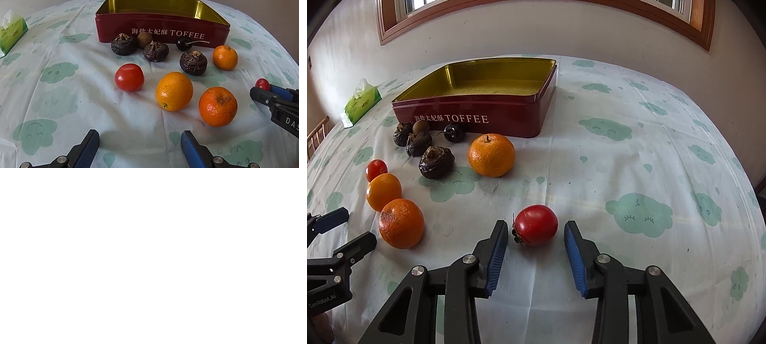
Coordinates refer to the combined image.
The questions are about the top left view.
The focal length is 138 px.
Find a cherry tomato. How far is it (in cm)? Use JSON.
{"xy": [129, 77], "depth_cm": 13.8}
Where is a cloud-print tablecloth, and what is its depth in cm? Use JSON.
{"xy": [49, 100], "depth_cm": 14.5}
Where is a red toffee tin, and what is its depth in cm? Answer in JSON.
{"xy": [116, 33], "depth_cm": 19.8}
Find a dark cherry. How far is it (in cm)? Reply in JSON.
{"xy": [183, 44], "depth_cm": 19.1}
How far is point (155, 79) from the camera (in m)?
0.165
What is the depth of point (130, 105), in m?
0.143
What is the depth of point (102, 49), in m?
0.204
